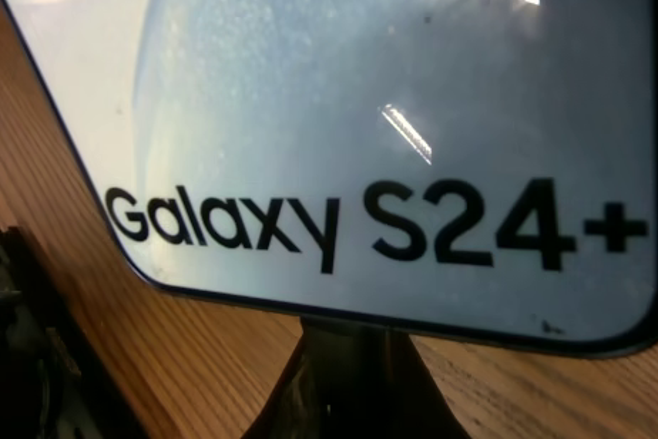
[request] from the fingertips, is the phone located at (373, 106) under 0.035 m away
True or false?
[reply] False
